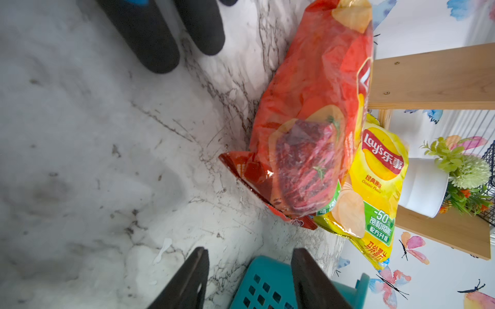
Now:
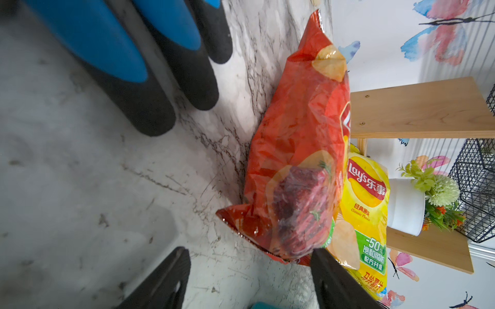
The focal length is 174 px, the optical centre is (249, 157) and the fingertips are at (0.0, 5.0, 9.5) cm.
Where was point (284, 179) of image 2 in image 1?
[288, 131]
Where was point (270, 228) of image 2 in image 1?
[270, 176]
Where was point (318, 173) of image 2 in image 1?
[325, 128]
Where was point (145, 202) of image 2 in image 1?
[153, 141]
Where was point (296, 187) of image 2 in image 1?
[300, 139]
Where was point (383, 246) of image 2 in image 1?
[391, 219]
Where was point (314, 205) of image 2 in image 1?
[318, 160]
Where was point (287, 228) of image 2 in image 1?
[288, 179]
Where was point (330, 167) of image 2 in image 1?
[338, 123]
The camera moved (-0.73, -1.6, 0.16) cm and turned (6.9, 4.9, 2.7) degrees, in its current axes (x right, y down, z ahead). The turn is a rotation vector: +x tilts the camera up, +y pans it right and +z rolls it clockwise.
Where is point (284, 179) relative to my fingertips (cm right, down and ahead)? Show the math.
Match in image 1: (288, 131)
Lens distortion: small, but non-square pixels can throw off triangulation
Depth by eye ≈ 10.9 cm
Right of the camera = (x − centre x) × depth ÷ focal length = (284 − 249) × 10.9 ÷ 174 = 2.2 cm
Down from the camera = (y − centre y) × depth ÷ focal length = (179 − 157) × 10.9 ÷ 174 = 1.4 cm
From the fingertips = (right, down, depth) − fingertips = (2.2, 1.4, 10.9) − (0.0, 5.0, 9.5) = (2.2, -3.6, 1.4) cm
Would closing now pinch that exact spot? no
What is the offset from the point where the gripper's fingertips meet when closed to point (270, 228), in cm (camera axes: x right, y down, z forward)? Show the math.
Match in image 1: (270, 176)
Lens distortion: small, but non-square pixels can throw off triangulation
Depth by eye ≈ 10.0 cm
Right of the camera ≈ 1.2 cm
Down from the camera ≈ 3.8 cm
From the fingertips = (right, down, depth) − fingertips = (1.2, 3.8, 10.0) − (0.0, 5.0, 9.5) = (1.2, -1.2, 0.5) cm
Would closing now pinch that exact spot? maybe
